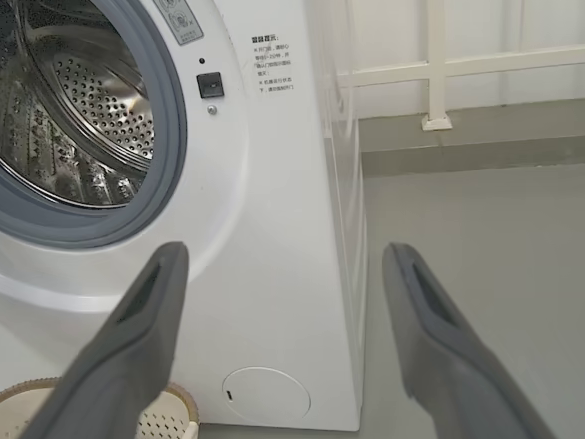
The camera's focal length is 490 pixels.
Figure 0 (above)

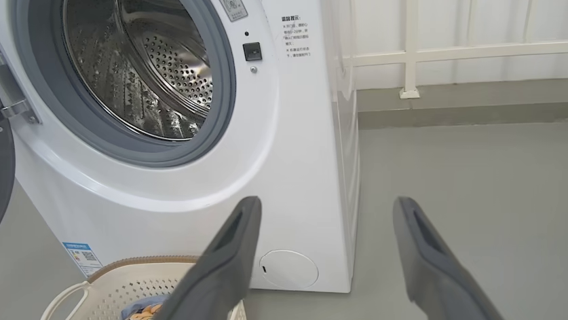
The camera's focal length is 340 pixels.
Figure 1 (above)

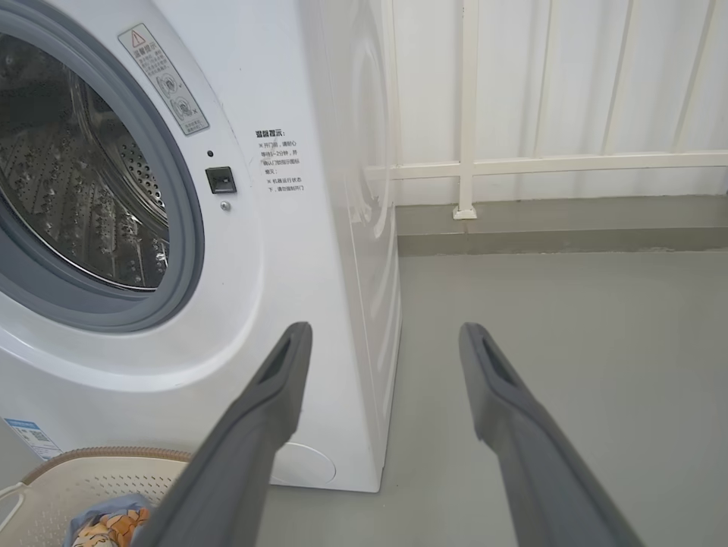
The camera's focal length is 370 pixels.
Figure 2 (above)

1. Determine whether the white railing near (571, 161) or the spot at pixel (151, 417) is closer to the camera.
spot at pixel (151, 417)
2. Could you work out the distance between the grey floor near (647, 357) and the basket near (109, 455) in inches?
33.6
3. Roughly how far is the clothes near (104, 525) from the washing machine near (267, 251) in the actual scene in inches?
15.8
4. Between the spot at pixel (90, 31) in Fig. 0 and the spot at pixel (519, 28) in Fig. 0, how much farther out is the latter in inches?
16.6
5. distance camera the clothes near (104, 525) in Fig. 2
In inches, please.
16.9
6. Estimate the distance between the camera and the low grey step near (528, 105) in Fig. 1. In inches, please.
38.1
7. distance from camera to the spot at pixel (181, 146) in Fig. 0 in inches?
17.6
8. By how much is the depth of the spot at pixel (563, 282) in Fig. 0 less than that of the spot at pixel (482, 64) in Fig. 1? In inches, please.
13.5
